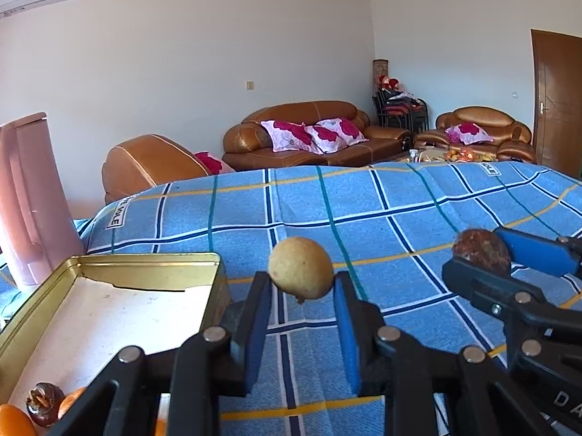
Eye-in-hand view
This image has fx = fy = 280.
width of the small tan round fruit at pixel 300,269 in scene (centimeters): 2.9
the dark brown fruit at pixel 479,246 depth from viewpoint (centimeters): 12.2
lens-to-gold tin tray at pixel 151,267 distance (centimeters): 24.5
